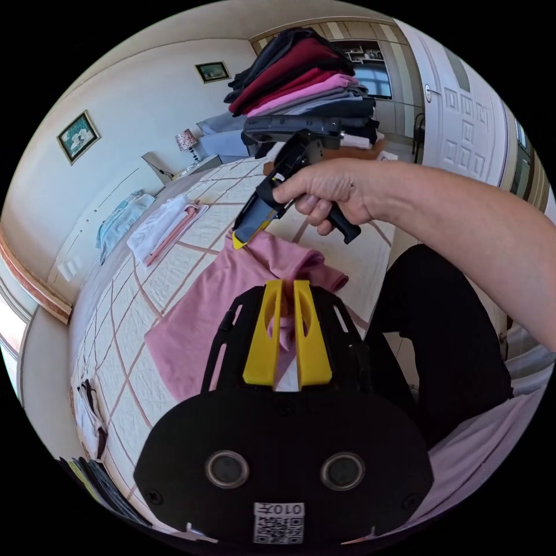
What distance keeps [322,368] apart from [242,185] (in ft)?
2.046

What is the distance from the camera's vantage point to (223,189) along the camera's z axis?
1.846 feet

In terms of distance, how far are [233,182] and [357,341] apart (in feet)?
2.309

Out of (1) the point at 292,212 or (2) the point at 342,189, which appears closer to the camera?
(2) the point at 342,189

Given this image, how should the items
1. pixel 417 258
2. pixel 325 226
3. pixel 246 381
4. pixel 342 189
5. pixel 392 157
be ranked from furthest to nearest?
pixel 392 157, pixel 417 258, pixel 325 226, pixel 342 189, pixel 246 381

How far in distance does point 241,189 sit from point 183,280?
0.374 metres

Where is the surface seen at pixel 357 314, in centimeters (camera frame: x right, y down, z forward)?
(11.9, 4.8, 23.1)

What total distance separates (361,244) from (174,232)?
0.522 metres

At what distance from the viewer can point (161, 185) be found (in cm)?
139.3

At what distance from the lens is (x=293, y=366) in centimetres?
19.2

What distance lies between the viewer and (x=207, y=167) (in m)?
1.575

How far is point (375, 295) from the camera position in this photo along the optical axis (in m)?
0.251

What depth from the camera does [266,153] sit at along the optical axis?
0.413 m

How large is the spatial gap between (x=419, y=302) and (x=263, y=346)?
0.834ft

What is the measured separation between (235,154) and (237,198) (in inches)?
65.08

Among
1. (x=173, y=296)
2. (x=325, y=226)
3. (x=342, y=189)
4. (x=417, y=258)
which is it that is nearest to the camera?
(x=342, y=189)

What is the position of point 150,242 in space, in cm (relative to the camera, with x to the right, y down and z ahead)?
(-40.2, -12.4, 39.9)

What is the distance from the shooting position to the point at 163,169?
1.414 metres

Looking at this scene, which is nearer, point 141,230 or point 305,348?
point 305,348

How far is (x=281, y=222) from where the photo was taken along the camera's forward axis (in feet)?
1.085

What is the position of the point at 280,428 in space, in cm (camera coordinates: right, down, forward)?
(0.0, 4.7, 4.0)

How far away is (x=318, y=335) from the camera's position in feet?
0.261

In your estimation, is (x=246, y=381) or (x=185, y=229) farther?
(x=185, y=229)
